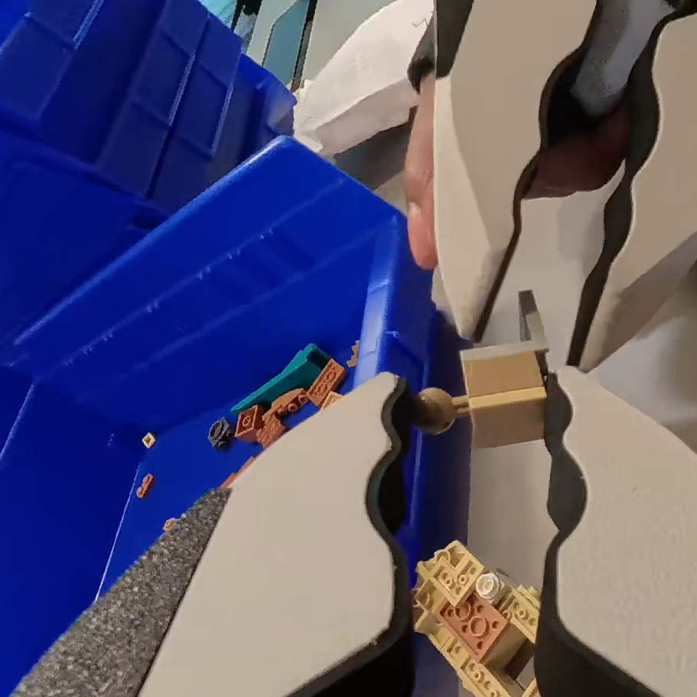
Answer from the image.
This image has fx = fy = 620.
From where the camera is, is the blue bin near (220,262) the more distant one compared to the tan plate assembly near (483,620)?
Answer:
Yep.
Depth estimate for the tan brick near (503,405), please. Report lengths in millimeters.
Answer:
Around 123 mm.
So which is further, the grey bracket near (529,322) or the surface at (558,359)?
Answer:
The surface at (558,359).
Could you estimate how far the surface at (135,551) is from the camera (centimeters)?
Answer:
Around 40.5 cm.
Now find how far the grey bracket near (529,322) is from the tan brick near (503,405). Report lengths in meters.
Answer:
Around 0.024 m.
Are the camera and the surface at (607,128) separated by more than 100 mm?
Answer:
Yep.
